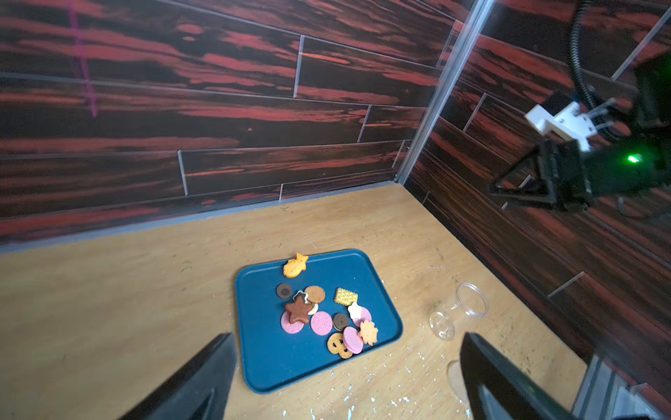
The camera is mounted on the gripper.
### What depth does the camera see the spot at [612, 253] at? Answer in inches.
20.9 in.

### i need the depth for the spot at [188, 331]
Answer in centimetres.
38.4 cm.

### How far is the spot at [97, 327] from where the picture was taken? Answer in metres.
0.355 m.

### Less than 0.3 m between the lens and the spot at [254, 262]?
No.

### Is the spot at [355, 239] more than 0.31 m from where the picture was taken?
Yes.

